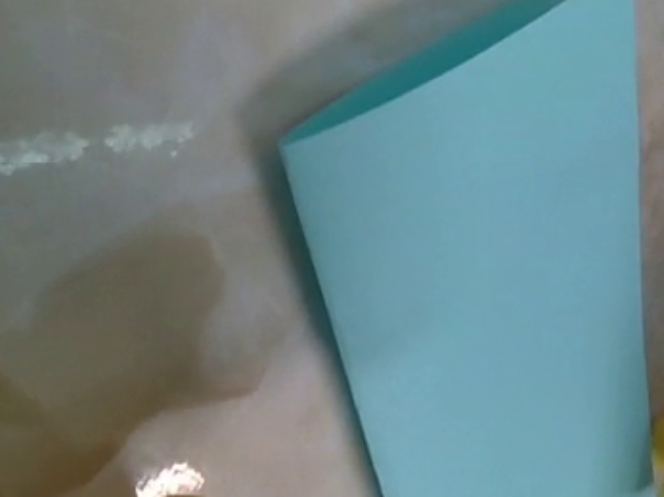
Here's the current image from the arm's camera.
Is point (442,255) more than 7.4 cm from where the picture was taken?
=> Yes
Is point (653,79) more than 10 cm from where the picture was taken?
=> Yes
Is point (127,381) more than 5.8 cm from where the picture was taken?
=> Yes
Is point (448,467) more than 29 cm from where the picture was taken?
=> No
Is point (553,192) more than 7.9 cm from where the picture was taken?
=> Yes
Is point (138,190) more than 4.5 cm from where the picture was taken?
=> Yes
